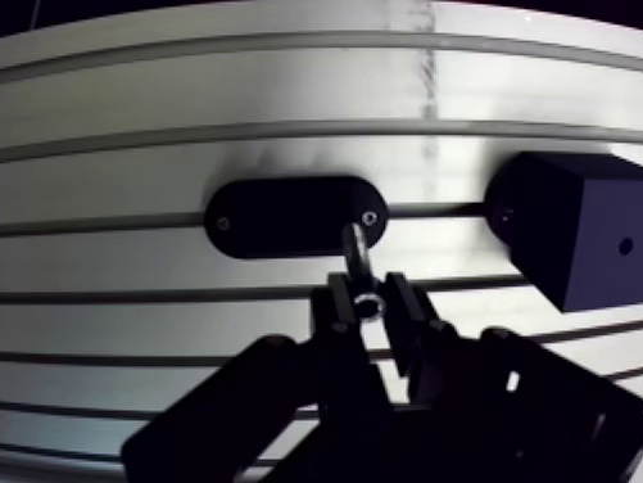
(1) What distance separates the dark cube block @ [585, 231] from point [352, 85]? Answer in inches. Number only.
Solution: 5.8
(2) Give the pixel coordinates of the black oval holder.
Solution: [277, 216]
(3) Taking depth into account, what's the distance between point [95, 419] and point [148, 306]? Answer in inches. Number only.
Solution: 4.6
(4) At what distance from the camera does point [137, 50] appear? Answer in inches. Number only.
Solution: 9.9
